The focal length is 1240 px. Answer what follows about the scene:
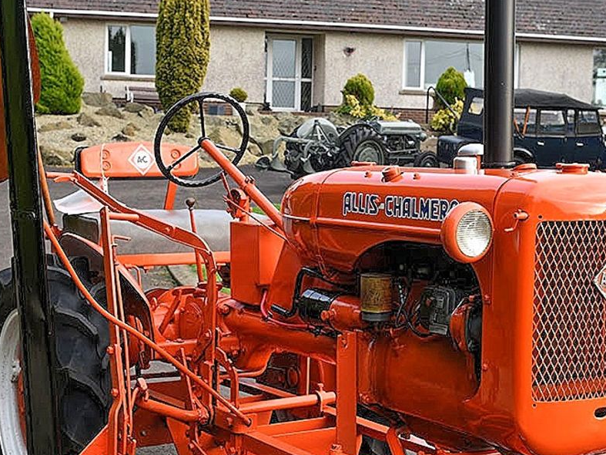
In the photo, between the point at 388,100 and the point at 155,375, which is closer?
the point at 155,375

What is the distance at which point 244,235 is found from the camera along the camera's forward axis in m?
4.67

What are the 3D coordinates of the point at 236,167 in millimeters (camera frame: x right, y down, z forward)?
(-259, -232, 4868)

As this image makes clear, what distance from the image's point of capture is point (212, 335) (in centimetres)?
469

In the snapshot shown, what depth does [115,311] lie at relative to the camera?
14.2 feet

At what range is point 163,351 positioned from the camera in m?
4.36

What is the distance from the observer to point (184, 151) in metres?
5.30

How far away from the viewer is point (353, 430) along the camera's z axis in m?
3.93

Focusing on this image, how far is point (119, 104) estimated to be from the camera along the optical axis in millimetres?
28373

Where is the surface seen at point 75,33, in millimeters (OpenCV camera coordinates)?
(-5317, -4522, 29252)

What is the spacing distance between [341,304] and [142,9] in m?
26.2

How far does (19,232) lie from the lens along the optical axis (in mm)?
3963

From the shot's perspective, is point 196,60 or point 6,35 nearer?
point 6,35

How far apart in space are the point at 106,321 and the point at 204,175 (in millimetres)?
15951

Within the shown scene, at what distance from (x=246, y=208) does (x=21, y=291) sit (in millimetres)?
1020

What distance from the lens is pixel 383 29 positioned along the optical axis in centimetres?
3117

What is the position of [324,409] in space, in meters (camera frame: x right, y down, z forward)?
(0.08, 0.65, 4.40)

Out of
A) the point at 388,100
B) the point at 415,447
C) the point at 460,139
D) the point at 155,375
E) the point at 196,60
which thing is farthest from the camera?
the point at 388,100

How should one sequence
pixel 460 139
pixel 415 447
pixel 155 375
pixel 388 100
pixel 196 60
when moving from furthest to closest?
1. pixel 388 100
2. pixel 196 60
3. pixel 460 139
4. pixel 155 375
5. pixel 415 447

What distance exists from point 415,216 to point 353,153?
17.3 metres

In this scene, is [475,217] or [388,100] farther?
[388,100]

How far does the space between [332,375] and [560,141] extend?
1658cm

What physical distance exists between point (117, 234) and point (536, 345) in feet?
8.68
